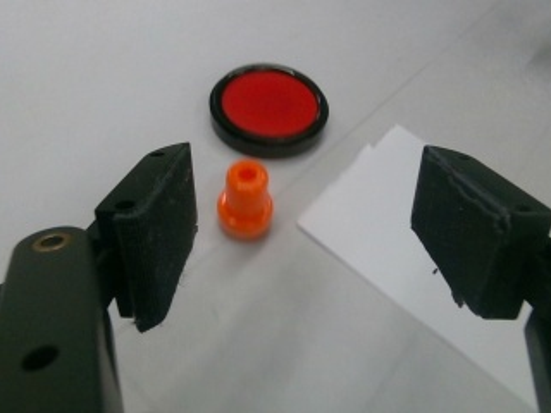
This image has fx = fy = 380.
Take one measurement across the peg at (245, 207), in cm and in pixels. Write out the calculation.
Physical size ≈ 3.7 cm
Edges: (245, 160), (245, 240)
Size in the image = 240 − 160 = 80 px
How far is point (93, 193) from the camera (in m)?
0.181
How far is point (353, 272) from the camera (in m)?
0.175
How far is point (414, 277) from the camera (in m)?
0.177
